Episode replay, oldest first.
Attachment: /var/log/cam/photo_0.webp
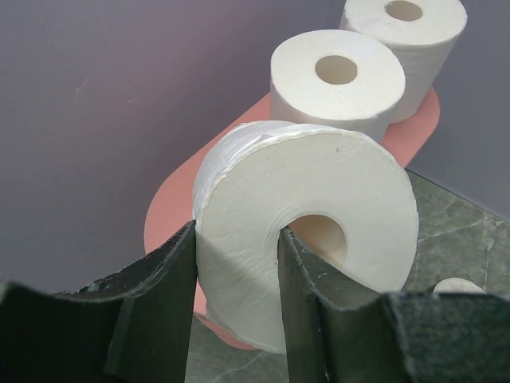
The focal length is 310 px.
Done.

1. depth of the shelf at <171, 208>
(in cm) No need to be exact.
30 cm.
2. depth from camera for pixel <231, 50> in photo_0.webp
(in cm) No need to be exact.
39 cm.
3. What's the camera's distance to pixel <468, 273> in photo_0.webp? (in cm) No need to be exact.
62 cm.
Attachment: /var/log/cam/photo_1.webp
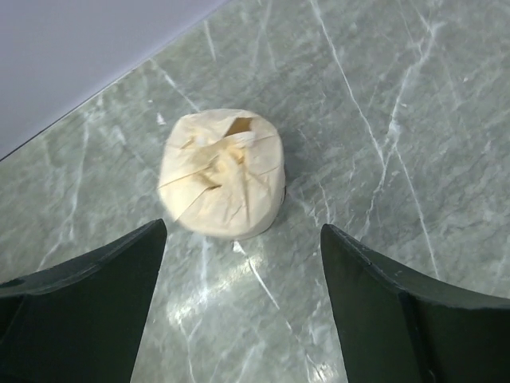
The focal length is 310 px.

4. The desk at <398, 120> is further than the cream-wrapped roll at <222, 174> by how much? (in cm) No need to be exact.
11 cm.
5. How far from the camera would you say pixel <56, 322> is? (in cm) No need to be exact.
7 cm.
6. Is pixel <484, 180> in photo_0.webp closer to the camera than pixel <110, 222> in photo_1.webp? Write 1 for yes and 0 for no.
0
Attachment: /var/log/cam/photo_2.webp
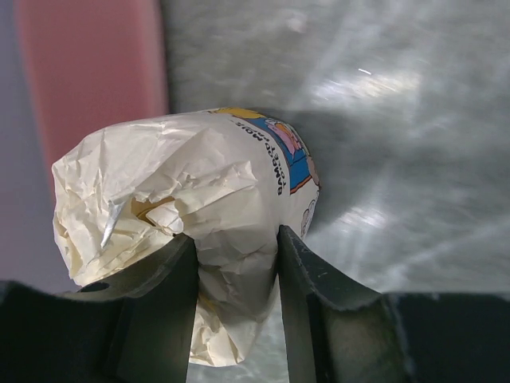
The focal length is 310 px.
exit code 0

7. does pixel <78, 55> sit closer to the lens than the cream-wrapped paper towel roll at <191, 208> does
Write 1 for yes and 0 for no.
0
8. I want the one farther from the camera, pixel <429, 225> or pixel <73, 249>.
Pixel <429, 225>.
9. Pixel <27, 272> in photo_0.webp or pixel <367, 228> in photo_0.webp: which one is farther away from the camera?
Pixel <27, 272> in photo_0.webp.
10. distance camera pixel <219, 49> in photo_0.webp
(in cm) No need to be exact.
37 cm.
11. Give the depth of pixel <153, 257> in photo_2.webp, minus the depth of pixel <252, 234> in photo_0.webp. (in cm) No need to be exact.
-4 cm.
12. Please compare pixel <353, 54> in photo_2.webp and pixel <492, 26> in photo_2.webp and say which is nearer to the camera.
Pixel <492, 26> in photo_2.webp.
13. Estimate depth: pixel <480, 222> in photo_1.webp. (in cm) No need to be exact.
34 cm.
